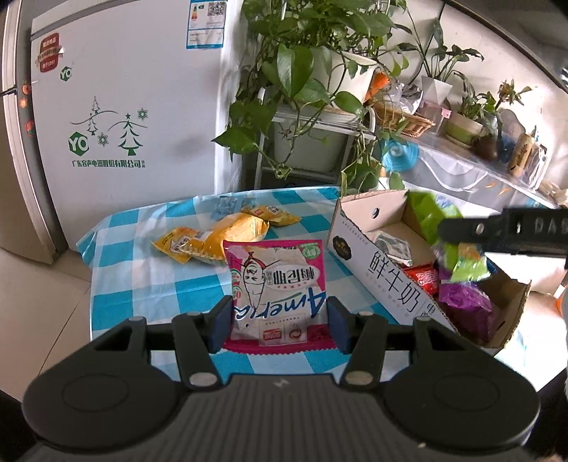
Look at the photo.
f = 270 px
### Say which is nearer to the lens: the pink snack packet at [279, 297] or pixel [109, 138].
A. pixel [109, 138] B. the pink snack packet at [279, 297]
B

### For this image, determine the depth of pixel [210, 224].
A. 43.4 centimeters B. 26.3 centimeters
A

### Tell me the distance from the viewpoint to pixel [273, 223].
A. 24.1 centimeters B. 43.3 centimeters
B

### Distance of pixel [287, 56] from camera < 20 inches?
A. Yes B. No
A

